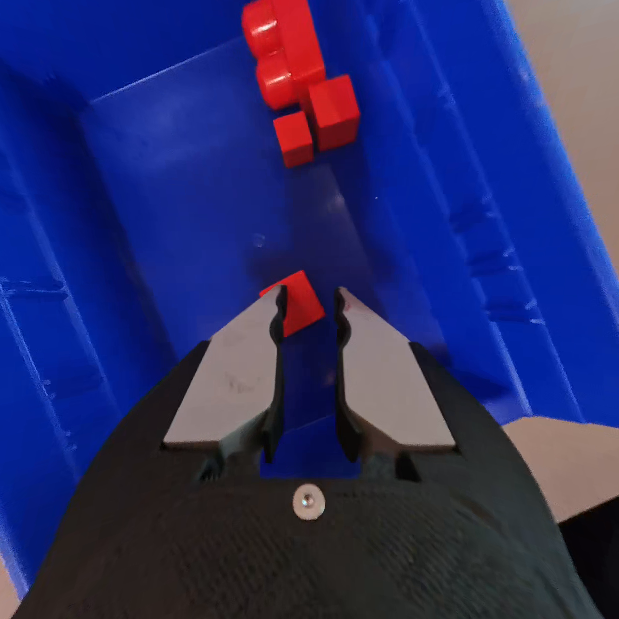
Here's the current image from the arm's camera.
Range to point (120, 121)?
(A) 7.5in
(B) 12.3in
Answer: (A) 7.5in
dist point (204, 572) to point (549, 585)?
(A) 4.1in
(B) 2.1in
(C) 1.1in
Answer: (B) 2.1in
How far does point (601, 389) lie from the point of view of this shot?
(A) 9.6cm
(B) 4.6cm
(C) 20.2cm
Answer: (A) 9.6cm
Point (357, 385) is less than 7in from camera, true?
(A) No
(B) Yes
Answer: (B) Yes
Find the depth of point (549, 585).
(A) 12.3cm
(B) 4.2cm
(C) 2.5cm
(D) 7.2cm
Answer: (B) 4.2cm
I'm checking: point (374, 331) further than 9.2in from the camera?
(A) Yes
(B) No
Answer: (B) No
